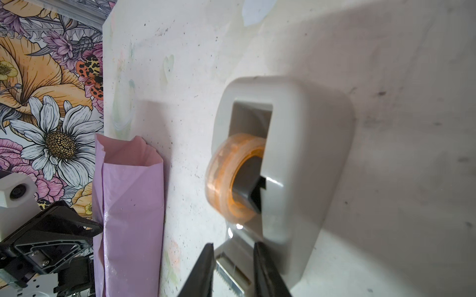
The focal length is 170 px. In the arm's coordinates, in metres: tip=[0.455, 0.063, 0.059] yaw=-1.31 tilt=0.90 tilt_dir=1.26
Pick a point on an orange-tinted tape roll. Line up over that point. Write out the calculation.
Orange-tinted tape roll: pixel (223, 167)
Going straight down, the gripper lands at: (245, 244)
Error right in the picture ≈ 0.012 m (measured in the arm's xy plane; from this camera angle, the point appears left of the landing spot)
Error up in the picture ≈ 0.048 m
Picture right, in the arm's axes = (cos(yaw), sin(yaw)) = (cos(-1.31), sin(-1.31)) = (0.258, -0.966)
Picture up, in the arm's axes = (-sin(yaw), cos(yaw)) = (0.966, 0.258)
Move = error right × picture right + error up × picture up = 0.012 × (0.258, -0.966) + 0.048 × (0.966, 0.258) = (0.049, 0.001) m
New position = tip + move = (0.455, 0.063) + (0.049, 0.001) = (0.504, 0.064) m
Length of the move = √(0.049² + 0.001²) = 0.049 m
Lined up to begin with (within 0.02 m)? 0.049 ≥ 0.02, so no
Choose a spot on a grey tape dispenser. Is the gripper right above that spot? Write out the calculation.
Grey tape dispenser: pixel (304, 154)
Going straight down, the gripper lands at: (245, 244)
Error right in the picture ≈ 0.042 m
Error up in the picture ≈ 0.053 m
Picture right, in the arm's axes = (cos(yaw), sin(yaw)) = (cos(-1.31), sin(-1.31)) = (0.258, -0.966)
Picture up, in the arm's axes = (-sin(yaw), cos(yaw)) = (0.966, 0.258)
Move = error right × picture right + error up × picture up = 0.042 × (0.258, -0.966) + 0.053 × (0.966, 0.258) = (0.062, -0.027) m
New position = tip + move = (0.455, 0.063) + (0.062, -0.027) = (0.517, 0.036) m
Length of the move = √(0.062² + (-0.027)²) = 0.068 m
Lined up (within 0.02 m)? 0.068 ≥ 0.02, so no
